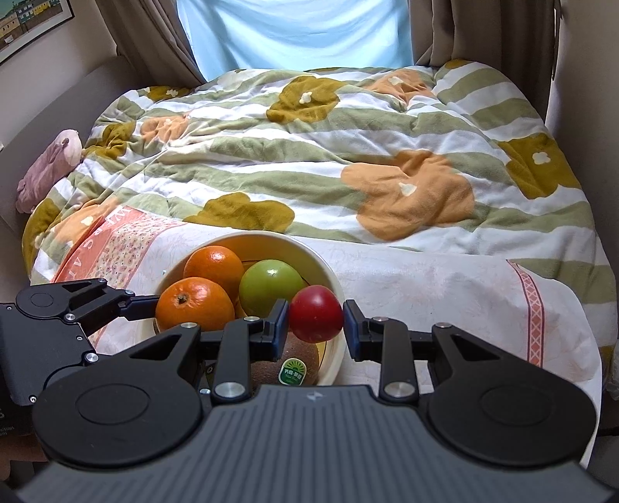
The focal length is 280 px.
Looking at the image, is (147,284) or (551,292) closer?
(551,292)

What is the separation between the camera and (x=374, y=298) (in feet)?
0.836

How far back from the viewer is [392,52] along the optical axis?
1097 mm

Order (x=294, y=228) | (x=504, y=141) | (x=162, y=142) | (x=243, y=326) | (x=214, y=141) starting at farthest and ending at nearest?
1. (x=162, y=142)
2. (x=214, y=141)
3. (x=504, y=141)
4. (x=294, y=228)
5. (x=243, y=326)

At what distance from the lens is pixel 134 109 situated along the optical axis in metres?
1.081

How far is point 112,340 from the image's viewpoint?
269mm

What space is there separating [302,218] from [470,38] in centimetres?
87.1

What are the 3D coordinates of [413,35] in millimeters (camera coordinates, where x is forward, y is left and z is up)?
(887, -397, 800)

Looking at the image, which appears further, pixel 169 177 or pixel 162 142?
pixel 162 142

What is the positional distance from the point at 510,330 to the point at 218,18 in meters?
1.680

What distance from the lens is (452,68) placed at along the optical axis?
2.618 feet

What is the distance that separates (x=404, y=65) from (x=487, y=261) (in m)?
1.212

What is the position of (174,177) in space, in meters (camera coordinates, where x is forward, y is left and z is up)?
(0.809, 0.429, 0.186)

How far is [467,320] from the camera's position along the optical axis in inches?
8.66

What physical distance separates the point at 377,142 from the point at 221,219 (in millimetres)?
411

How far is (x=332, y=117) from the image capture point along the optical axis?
28.45 inches

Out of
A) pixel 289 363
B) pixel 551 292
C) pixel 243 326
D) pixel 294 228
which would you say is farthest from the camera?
pixel 294 228

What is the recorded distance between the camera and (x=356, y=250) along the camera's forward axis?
1.002ft

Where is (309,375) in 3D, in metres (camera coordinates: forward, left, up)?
(0.190, 0.002, -0.099)

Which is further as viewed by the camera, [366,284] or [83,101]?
[83,101]

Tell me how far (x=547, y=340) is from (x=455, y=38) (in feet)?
3.255

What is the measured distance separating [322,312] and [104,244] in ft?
1.406

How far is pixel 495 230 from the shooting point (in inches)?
18.20
